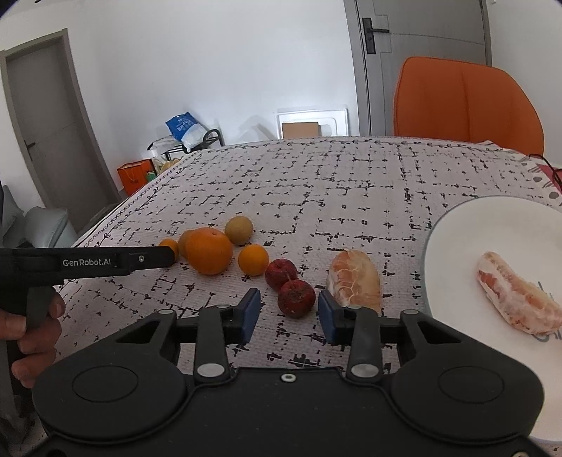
Question: If the small orange at (252, 259) were picked up and set down at the white plate at (487, 230), which way would it have moved across the image: left or right?
Answer: right

Question: Is the small orange at (252, 259) wider than what fits between fingers that open to 1 centimetre? Answer yes or no.
Answer: yes

Question: Direction check: does moving the yellow-brown round fruit at (239, 229) to the white plate at (487, 230) mean going left or right in the image?
Answer: right

